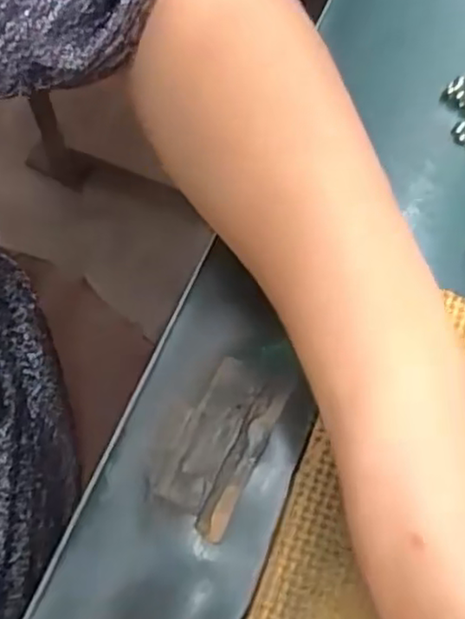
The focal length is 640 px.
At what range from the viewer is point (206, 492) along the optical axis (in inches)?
10.65

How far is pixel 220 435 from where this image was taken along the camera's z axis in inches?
10.95

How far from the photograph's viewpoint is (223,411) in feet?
0.92

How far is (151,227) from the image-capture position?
1.09 m

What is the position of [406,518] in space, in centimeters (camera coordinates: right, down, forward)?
(5.0, 5.9, 18.8)

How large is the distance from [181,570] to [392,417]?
11.9 centimetres

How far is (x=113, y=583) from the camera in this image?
267 mm

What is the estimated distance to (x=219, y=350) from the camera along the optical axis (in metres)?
0.29

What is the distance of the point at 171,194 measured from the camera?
1.06 meters

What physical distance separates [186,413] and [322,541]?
75 mm

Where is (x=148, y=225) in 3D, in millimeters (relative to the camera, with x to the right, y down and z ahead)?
(-141, -147, 1086)

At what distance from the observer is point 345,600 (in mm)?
258

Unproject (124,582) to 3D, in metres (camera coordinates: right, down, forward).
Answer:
(-0.041, 0.104, 0.267)

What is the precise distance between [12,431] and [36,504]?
5.5cm

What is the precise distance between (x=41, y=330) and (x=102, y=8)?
0.22 m

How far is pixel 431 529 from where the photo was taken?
18.6 centimetres
